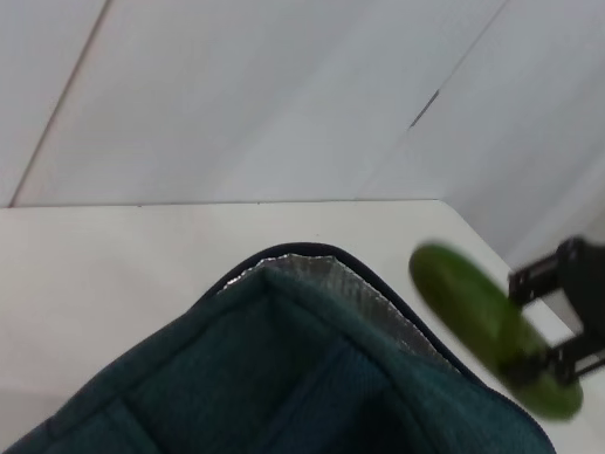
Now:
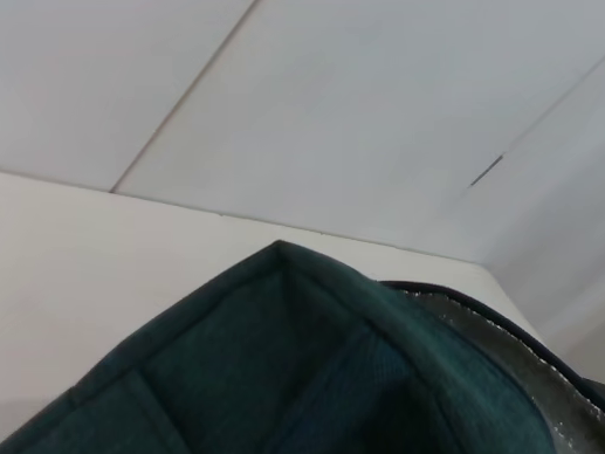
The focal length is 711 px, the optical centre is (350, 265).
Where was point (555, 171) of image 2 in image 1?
[500, 95]
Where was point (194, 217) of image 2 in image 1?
[111, 214]
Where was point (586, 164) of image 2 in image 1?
[533, 82]
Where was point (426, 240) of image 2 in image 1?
[376, 188]
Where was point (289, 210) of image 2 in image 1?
[217, 187]
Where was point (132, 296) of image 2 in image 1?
[43, 319]
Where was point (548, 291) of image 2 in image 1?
[519, 211]
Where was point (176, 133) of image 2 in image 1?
[64, 136]
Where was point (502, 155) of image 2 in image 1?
[438, 90]
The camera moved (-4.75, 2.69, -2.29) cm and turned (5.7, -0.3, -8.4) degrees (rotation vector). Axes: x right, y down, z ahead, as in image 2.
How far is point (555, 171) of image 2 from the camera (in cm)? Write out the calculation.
Same point in image 1: (500, 95)
Lens distortion: small
Corrected for the turn = (500, 95) rotated by (-5.7, 0.3, 8.4) degrees = (519, 191)
Disparity in x = 519 - 555 = -36 px
Pixels from centre = 519 - 350 = 169 px
Depth = (focal length * move right - pixels from centre * move ahead) / disparity = (711 * (-4.75) - 169 * (-2.29)) / (-36) = (-3377.25 - (-387.01)) / (-36) = -2990.24 / (-36) = 83.1 cm
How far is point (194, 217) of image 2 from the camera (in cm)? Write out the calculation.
Same point in image 1: (111, 214)
Lens distortion: small
Corrected for the turn = (111, 214) rotated by (-5.7, 0.3, 8.4) degrees = (121, 251)
Disparity in x = 121 - 194 = -73 px
Pixels from centre = 121 - 350 = -229 px
Depth = (focal length * move right - pixels from centre * move ahead) / disparity = (711 * (-4.75) - (-229) * (-2.29)) / (-73) = (-3377.25 - 524.41) / (-73) = -3901.66 / (-73) = 53.4 cm
